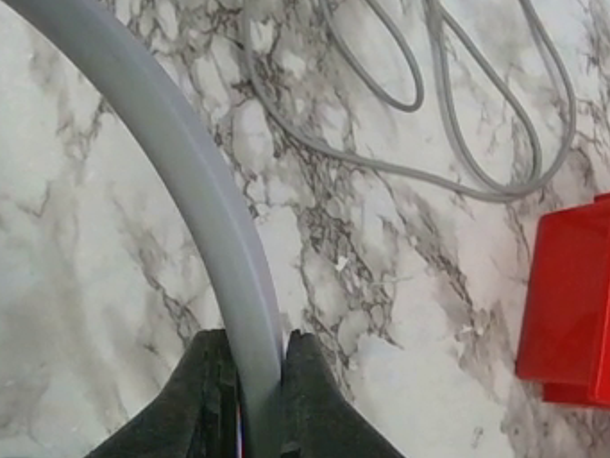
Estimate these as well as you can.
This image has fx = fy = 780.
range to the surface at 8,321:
14.1 in
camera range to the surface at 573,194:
19.4 in
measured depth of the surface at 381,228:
17.2 in
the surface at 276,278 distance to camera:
16.2 in
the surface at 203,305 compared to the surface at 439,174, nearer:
the surface at 203,305
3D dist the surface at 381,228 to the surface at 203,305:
4.4 in
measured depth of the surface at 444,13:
18.6 in
